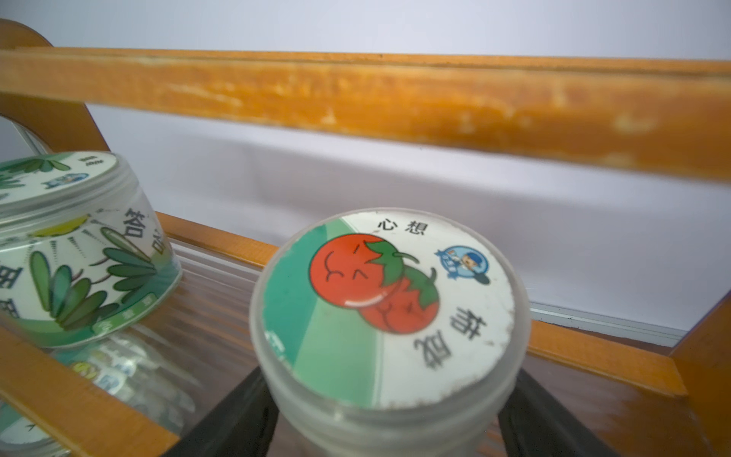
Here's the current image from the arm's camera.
the surface at (351, 193) distance to camera ... 364 mm.
nearest to cam (the surface at (202, 427)|the surface at (176, 37)) ... The surface at (202, 427).
straight-line distance the surface at (471, 374) to the surface at (359, 372) ... 26 mm.
direct distance the surface at (294, 214)–the surface at (202, 427) ... 361 mm.
distant one of the surface at (471, 374), the surface at (294, 214) ... The surface at (294, 214).
depth reading for the surface at (359, 372) ... 61 mm.
estimated depth of the surface at (655, 218) ... 279 mm.
the surface at (655, 218)–the surface at (351, 193) distance ... 353 mm.
